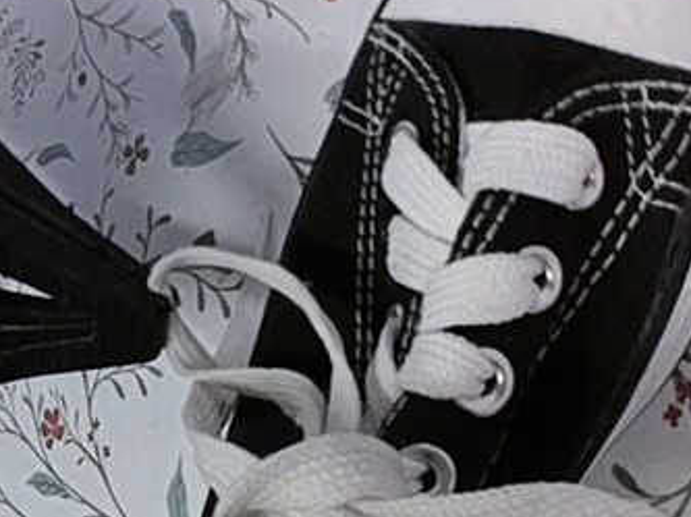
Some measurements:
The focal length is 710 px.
**Given 30 centimetres, is the spot at 158,310 nearer the camera than that? Write 1 for yes and 0 for no.**
1

**Given 3.5 centimetres, is the half-made knot at pixel 316,486 nearer the camera than that? Write 1 for yes and 0 for no.**
0

**Given 10 centimetres, is the spot at 235,25 nearer the camera than that? Write 1 for yes and 0 for no.**
0

**Given 15 centimetres, is the spot at 164,142 nearer the camera than that? Write 1 for yes and 0 for no.**
0

